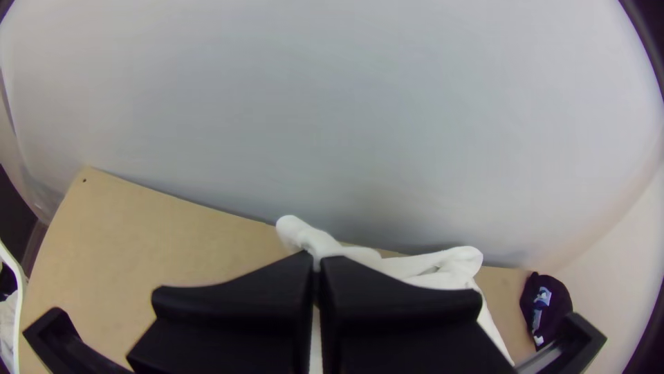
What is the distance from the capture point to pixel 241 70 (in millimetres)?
191

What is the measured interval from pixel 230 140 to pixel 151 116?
103 millimetres

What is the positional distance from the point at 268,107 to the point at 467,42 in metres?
0.206

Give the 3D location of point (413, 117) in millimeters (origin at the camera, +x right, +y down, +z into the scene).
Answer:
(103, -78, 226)

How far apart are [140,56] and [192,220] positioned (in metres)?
0.216

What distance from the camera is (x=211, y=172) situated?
0.285 meters

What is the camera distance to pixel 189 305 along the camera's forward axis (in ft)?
0.122

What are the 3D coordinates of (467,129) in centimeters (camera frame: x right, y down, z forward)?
(17.8, -7.3, 23.0)

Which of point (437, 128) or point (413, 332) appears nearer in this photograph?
point (413, 332)

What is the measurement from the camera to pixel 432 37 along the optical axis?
160mm

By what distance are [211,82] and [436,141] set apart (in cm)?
25.0

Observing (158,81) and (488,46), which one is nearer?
(488,46)

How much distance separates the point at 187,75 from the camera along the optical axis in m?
0.189

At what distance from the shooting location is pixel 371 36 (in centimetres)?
16.7

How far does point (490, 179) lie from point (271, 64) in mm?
331

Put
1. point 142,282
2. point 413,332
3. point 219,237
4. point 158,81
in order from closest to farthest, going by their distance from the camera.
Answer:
point 413,332, point 158,81, point 142,282, point 219,237

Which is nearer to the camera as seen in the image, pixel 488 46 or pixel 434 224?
pixel 488 46

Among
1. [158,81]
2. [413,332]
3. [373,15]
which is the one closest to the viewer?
[413,332]

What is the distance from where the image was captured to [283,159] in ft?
0.895

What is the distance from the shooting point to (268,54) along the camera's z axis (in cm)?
18.1

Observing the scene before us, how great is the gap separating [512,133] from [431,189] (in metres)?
0.144

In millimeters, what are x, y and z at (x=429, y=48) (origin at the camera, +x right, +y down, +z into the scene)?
(102, -128, 169)

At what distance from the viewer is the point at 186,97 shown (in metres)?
0.206
